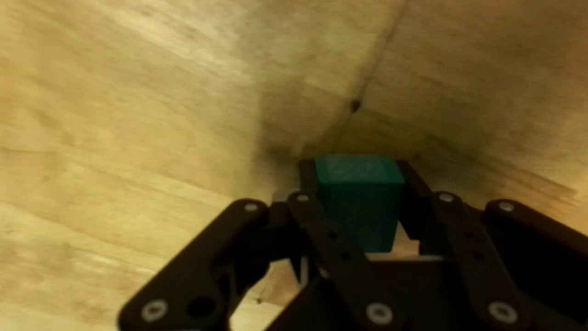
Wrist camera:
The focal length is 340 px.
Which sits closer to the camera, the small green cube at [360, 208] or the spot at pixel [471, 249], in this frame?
the spot at pixel [471, 249]

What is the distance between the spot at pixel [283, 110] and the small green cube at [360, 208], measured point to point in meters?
0.063 metres

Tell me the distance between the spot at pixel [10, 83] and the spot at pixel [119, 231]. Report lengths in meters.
0.097 metres

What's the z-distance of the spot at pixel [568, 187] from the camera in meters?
0.185 metres

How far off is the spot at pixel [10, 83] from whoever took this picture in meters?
0.170 metres

